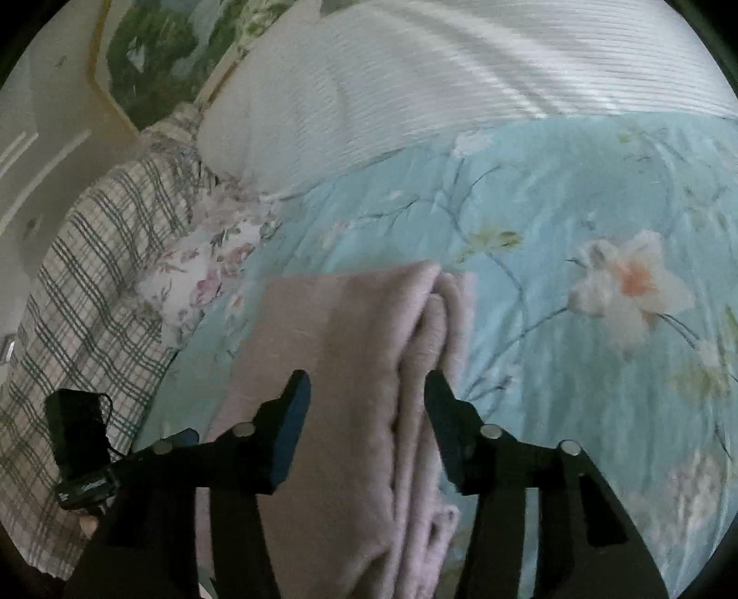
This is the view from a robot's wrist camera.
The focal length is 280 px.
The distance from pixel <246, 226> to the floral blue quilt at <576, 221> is 62.7cm.
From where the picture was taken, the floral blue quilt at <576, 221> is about 18.8cm away.
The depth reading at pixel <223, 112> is 48.7cm.
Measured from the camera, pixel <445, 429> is 9.1cm away.
